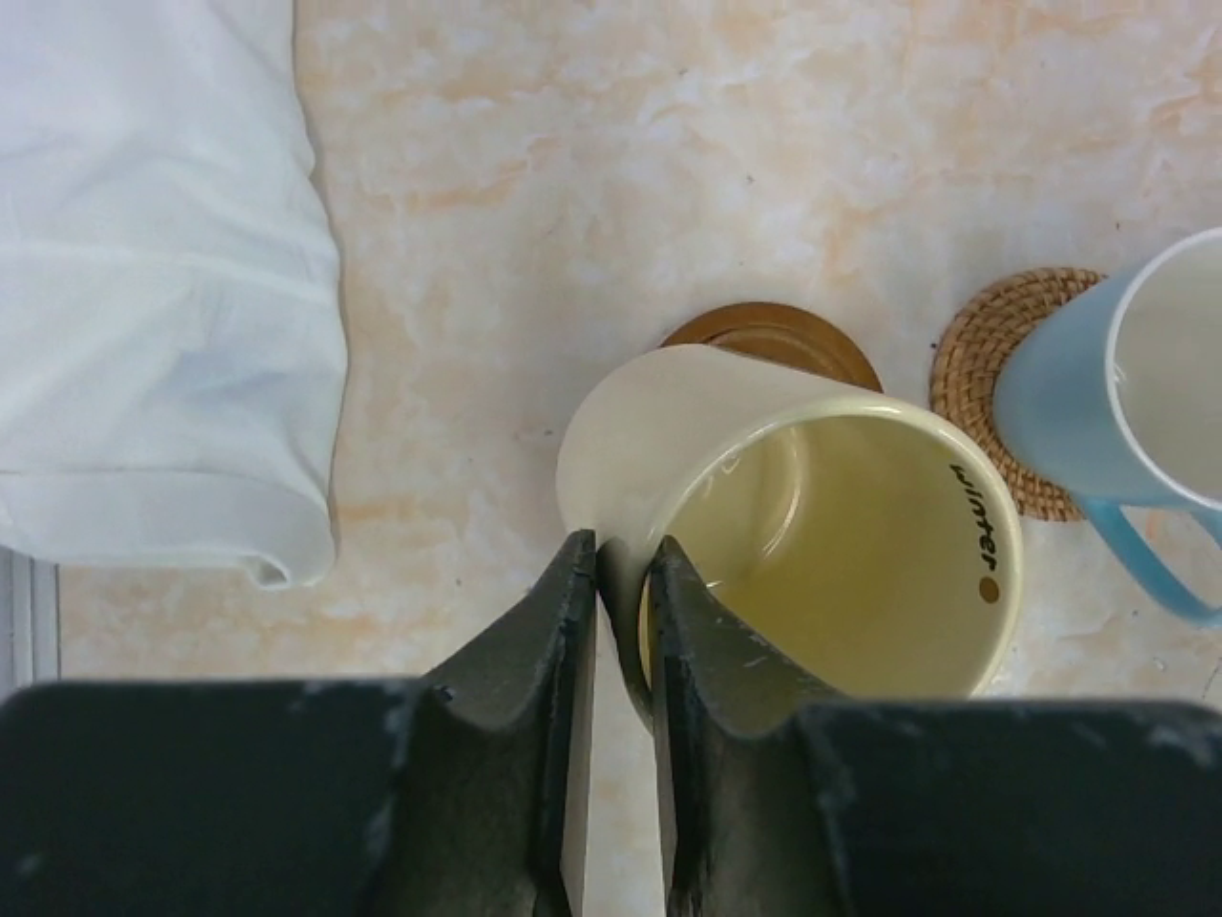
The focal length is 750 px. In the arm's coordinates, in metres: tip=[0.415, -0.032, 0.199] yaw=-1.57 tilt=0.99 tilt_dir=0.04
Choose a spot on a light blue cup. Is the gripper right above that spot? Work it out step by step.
Light blue cup: at (1110, 396)
Spot straight below the gripper: (625, 555)
Gap right in the image ≈ 0.133 m
Gap up in the image ≈ 0.044 m
Image right, in the arm's axes = (cos(yaw), sin(yaw)) = (cos(-1.57), sin(-1.57)) = (0.001, -1.000)
Image up, in the arm's axes = (-sin(yaw), cos(yaw)) = (1.000, 0.001)
Move = gap right × image right + gap up × image up = 0.133 × (0.001, -1.000) + 0.044 × (1.000, 0.001) = (0.044, -0.133) m
Goal = tip + move = (0.415, -0.032) + (0.044, -0.133) = (0.459, -0.165) m
Length of the move = √(0.044² + (-0.133)²) = 0.140 m
Lined up (within 0.02 m)? 0.140 ≥ 0.02, so no
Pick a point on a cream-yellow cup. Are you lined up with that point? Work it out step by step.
Cream-yellow cup: at (842, 516)
Spot straight below the gripper: (625, 555)
Gap right in the image ≈ 0.054 m
Gap up in the image ≈ 0.010 m
Image right, in the arm's axes = (cos(yaw), sin(yaw)) = (cos(-1.57), sin(-1.57)) = (0.001, -1.000)
Image up, in the arm's axes = (-sin(yaw), cos(yaw)) = (1.000, 0.001)
Move = gap right × image right + gap up × image up = 0.054 × (0.001, -1.000) + 0.010 × (1.000, 0.001) = (0.010, -0.054) m
Goal = tip + move = (0.415, -0.032) + (0.010, -0.054) = (0.425, -0.086) m
Length of the move = √(0.010² + (-0.054)²) = 0.055 m
Lined up (within 0.02 m)? 0.055 ≥ 0.02, so no
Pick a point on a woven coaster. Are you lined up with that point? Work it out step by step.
Woven coaster: at (1003, 314)
Spot straight below the gripper: (625, 555)
Gap right in the image ≈ 0.148 m
Gap up in the image ≈ 0.100 m
Image right, in the arm's axes = (cos(yaw), sin(yaw)) = (cos(-1.57), sin(-1.57)) = (0.001, -1.000)
Image up, in the arm's axes = (-sin(yaw), cos(yaw)) = (1.000, 0.001)
Move = gap right × image right + gap up × image up = 0.148 × (0.001, -1.000) + 0.100 × (1.000, 0.001) = (0.100, -0.148) m
Goal = tip + move = (0.415, -0.032) + (0.100, -0.148) = (0.515, -0.180) m
Length of the move = √(0.100² + (-0.148)²) = 0.179 m
Lined up (within 0.02 m)? 0.179 ≥ 0.02, so no
